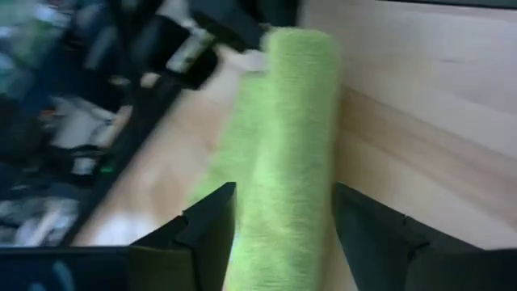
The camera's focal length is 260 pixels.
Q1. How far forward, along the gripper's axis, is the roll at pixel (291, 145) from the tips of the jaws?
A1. About 2.8 cm.

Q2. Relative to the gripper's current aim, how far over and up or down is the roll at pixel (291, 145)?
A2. 0.5 cm to the right, then 1.1 cm up.

